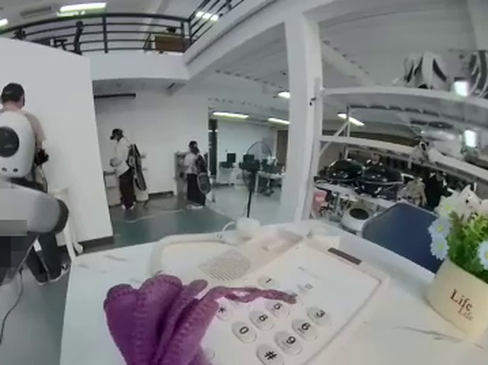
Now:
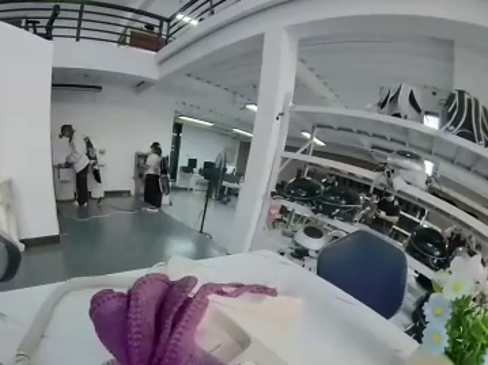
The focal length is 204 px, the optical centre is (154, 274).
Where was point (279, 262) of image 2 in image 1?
[318, 226]
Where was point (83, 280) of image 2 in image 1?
[175, 236]
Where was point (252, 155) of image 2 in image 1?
[290, 143]
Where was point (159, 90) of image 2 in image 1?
[191, 89]
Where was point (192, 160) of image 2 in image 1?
[231, 155]
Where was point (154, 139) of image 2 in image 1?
[191, 138]
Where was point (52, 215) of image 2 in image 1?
[106, 217]
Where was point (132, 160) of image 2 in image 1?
[172, 161]
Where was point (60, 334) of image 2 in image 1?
[171, 262]
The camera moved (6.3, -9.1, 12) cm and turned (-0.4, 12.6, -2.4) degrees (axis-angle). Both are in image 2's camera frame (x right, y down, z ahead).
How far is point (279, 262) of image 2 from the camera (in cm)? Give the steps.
In image 1: (318, 226)
Lens distortion: too large to triangulate
Depth by eye ≈ 45.2 cm
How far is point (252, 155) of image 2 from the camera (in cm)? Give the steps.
In image 1: (290, 143)
Lens distortion: too large to triangulate
Depth by eye ≈ 169.3 cm
